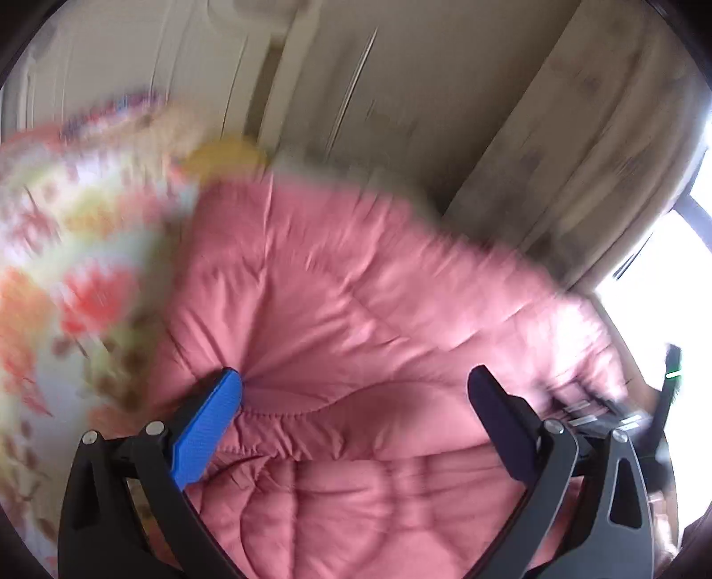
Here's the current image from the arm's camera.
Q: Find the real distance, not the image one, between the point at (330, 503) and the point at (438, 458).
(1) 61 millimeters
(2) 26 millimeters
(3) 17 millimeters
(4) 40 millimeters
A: 1
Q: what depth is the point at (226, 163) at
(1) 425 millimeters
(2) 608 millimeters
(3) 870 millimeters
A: 2
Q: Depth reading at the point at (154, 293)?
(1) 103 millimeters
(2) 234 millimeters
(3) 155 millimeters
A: 3
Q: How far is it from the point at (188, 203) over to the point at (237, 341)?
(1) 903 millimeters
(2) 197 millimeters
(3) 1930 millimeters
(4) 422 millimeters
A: 2
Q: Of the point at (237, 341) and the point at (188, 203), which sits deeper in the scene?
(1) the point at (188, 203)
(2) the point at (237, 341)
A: 1
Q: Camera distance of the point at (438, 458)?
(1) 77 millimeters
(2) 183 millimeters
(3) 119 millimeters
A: 3
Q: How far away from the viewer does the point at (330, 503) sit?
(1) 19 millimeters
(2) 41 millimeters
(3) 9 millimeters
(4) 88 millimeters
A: 4
